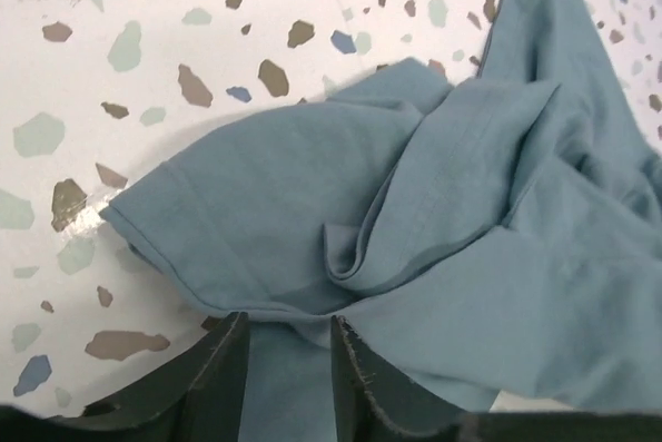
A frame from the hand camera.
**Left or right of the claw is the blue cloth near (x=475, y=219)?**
right

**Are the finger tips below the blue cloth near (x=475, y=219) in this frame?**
yes

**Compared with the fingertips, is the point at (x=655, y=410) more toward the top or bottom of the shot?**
bottom

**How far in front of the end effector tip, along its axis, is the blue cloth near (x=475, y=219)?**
6.7cm

